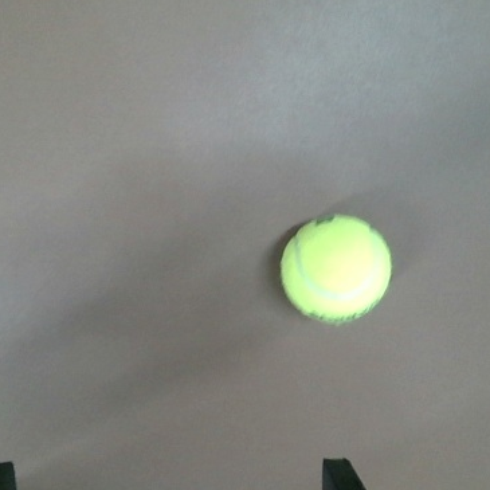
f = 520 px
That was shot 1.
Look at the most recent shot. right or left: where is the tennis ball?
Right.
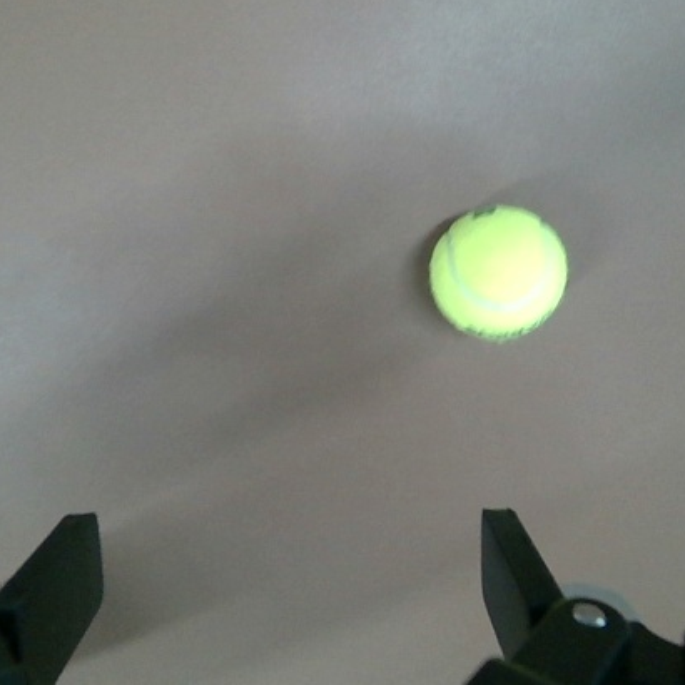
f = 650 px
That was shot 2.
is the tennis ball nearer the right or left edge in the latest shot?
Right.
